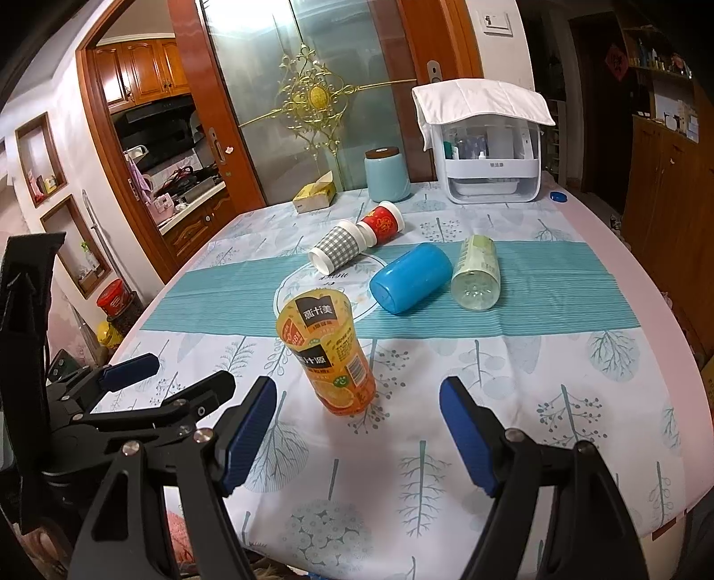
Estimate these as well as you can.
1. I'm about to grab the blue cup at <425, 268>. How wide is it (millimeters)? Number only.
64
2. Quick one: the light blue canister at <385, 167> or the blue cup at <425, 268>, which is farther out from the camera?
light blue canister
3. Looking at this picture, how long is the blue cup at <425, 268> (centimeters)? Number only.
11.6
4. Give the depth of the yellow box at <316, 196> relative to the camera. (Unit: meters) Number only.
0.723
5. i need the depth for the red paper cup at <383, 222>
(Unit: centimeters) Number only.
49.4
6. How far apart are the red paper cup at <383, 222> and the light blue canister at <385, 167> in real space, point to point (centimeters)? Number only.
22.0
